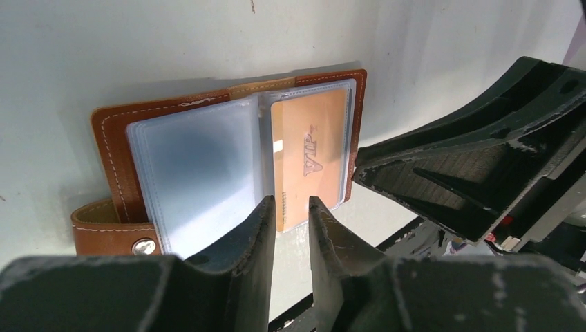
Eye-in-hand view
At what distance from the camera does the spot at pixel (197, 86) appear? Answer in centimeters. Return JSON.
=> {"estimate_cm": 13.7}
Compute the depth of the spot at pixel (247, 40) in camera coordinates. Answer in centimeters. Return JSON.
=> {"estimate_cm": 14.4}
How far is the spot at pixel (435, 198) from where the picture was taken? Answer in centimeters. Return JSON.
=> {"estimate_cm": 18.3}
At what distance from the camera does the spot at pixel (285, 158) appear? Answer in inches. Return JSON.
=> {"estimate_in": 6.9}
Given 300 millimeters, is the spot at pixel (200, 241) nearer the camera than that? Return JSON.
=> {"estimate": true}
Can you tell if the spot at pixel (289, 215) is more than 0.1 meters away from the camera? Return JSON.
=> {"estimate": true}
